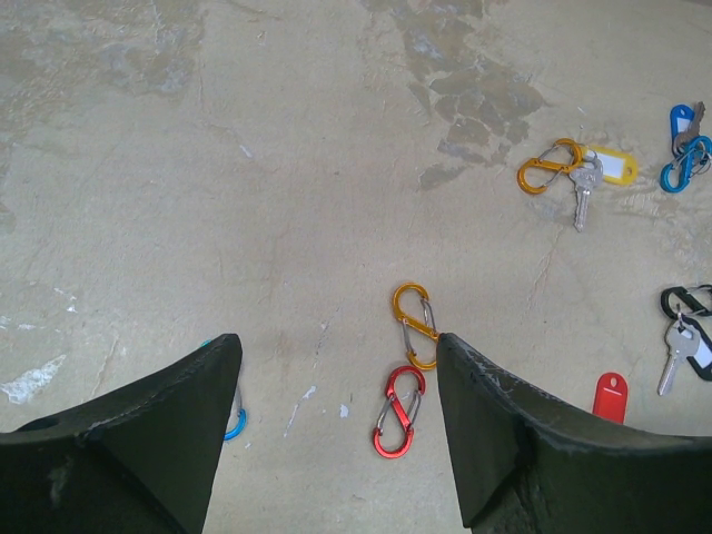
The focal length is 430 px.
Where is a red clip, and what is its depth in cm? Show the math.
Pixel: (406, 419)
Endpoints: (386, 458), (412, 366)
Size in pixels = sqrt((412 - 386)^2 + (458 - 366)^2) = 96 px
Real size ≈ 5.2 cm
Distance = focal length * real size / size in pixels = 430 * 5.2 / 96 = 23.3 cm
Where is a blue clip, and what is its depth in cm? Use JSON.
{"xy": [691, 156], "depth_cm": 31.1}
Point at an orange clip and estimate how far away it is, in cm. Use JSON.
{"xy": [576, 155], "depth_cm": 29.0}
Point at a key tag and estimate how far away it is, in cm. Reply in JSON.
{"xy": [612, 389], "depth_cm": 27.7}
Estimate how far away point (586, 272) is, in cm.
28.8
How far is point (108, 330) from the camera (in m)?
0.218
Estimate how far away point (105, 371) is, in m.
0.215
